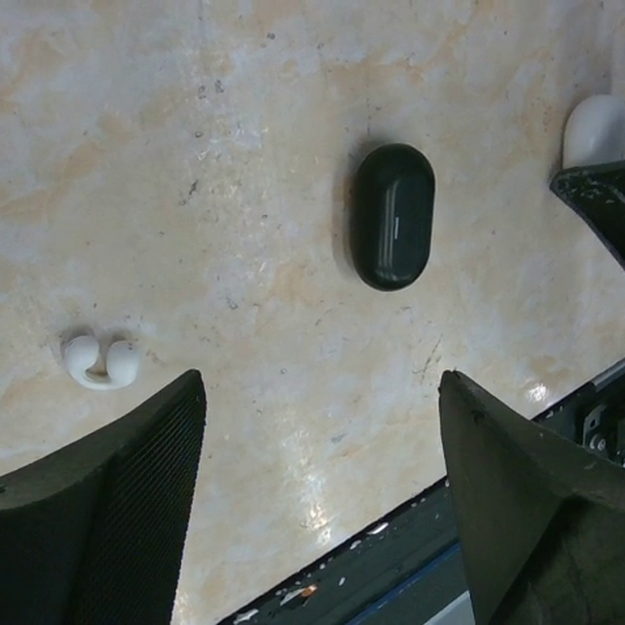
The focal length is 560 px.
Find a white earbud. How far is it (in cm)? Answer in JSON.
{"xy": [81, 350], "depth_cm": 20.8}
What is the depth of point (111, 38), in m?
0.186
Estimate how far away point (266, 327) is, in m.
0.258
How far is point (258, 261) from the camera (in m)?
0.244
